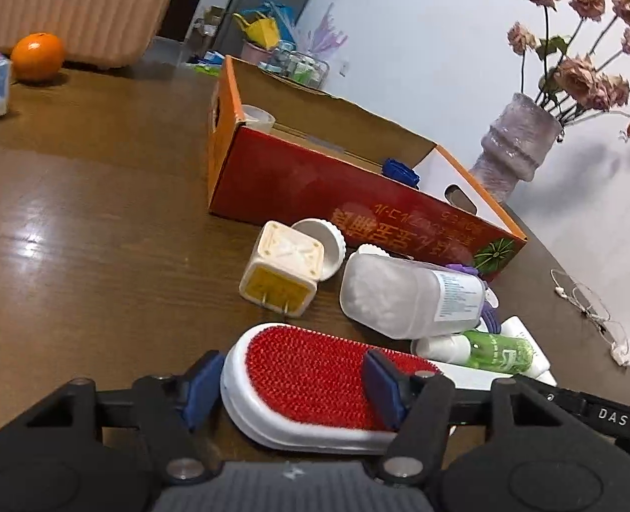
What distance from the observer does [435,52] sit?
1186 mm

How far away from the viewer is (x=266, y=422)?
12.0 centimetres

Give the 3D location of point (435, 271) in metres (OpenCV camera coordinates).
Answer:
(0.069, 0.008, 0.205)

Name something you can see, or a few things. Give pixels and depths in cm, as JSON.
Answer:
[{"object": "plug adapter", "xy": [283, 269], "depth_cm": 19.0}, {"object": "red cardboard box", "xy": [327, 184], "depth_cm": 25.1}, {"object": "orange", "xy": [38, 57], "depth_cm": 25.5}]

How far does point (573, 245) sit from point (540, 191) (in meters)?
0.162

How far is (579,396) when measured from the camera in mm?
171

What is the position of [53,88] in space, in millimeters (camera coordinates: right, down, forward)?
(-264, -176, 285)

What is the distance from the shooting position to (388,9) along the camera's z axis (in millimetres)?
1480

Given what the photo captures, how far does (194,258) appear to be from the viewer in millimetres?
210

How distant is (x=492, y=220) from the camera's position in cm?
39.7

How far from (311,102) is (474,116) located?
80.4 cm

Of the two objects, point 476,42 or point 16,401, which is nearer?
point 16,401

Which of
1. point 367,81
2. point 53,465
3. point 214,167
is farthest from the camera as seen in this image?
point 367,81

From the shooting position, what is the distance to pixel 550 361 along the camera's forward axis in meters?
0.335

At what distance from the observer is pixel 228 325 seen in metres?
0.186

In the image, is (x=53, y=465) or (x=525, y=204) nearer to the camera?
(x=53, y=465)

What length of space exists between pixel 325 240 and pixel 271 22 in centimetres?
250.2

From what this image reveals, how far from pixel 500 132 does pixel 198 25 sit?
12.754ft
